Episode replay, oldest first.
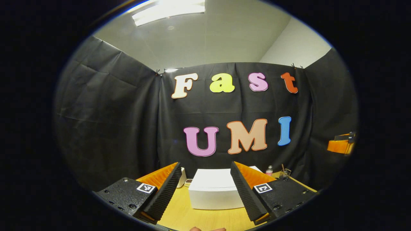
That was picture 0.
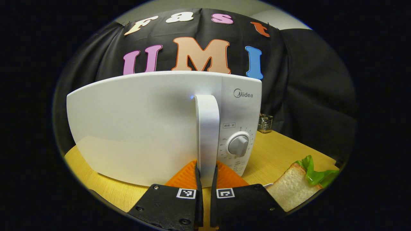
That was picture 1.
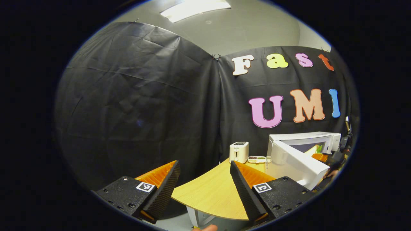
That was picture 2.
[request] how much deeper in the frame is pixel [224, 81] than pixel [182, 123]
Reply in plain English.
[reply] The depth of pixel [224, 81] exceeds that of pixel [182, 123] by 43.2 cm.
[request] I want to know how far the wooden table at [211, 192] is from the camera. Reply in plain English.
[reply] The wooden table at [211, 192] lies at roughly 29.2 cm from the camera.
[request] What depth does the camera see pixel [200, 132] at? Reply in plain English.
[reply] Pixel [200, 132] lies at roughly 73.4 cm from the camera.
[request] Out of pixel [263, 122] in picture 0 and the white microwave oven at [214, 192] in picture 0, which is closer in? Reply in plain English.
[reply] Comparing pixel [263, 122] in picture 0 and the white microwave oven at [214, 192] in picture 0, the smaller distance from the camera belongs to the white microwave oven at [214, 192] in picture 0.
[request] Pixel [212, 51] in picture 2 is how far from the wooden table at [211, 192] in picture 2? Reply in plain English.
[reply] The segment joining the wooden table at [211, 192] in picture 2 and pixel [212, 51] in picture 2 has a length of 165.1 cm.
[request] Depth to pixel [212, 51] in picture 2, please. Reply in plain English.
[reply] The photo places pixel [212, 51] in picture 2 at a depth of 117.7 cm.
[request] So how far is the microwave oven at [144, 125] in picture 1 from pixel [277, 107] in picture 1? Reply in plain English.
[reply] Straight-line distance, the microwave oven at [144, 125] in picture 1 to pixel [277, 107] in picture 1: 88.8 cm.
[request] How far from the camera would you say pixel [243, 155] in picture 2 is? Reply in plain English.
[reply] Measured from the camera, pixel [243, 155] in picture 2 is 64.2 cm away.
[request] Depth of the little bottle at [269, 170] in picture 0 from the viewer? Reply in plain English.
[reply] The z-distance from the camera to the little bottle at [269, 170] in picture 0 is 64.1 cm.
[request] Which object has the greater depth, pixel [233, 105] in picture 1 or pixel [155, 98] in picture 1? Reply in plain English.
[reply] Given pixel [233, 105] in picture 1 and pixel [155, 98] in picture 1, the farther one from the lens is pixel [233, 105] in picture 1.
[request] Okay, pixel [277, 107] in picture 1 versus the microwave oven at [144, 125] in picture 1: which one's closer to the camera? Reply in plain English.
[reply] Of pixel [277, 107] in picture 1 and the microwave oven at [144, 125] in picture 1, nearest the camera position is the microwave oven at [144, 125] in picture 1.
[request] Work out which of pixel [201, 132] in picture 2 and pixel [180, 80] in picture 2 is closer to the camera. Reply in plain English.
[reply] Looking at pixel [201, 132] in picture 2 and pixel [180, 80] in picture 2, the camera sits closer to pixel [180, 80] in picture 2.
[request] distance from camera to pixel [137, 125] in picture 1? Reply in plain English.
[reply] The distance between the lens and pixel [137, 125] in picture 1 is 9.8 cm.
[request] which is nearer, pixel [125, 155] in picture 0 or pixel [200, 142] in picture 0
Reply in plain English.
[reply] Between pixel [125, 155] in picture 0 and pixel [200, 142] in picture 0, the lens is nearest to pixel [125, 155] in picture 0.
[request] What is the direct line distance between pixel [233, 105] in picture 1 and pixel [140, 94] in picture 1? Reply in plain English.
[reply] From pixel [233, 105] in picture 1 to pixel [140, 94] in picture 1 it is 10.7 cm.
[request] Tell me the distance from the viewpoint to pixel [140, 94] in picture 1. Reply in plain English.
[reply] In camera coordinates, pixel [140, 94] in picture 1 has a depth of 9.1 cm.
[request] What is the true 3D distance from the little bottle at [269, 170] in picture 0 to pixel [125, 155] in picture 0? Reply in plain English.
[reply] Measured in 3D, the distance from the little bottle at [269, 170] in picture 0 to pixel [125, 155] in picture 0 is 114.5 cm.
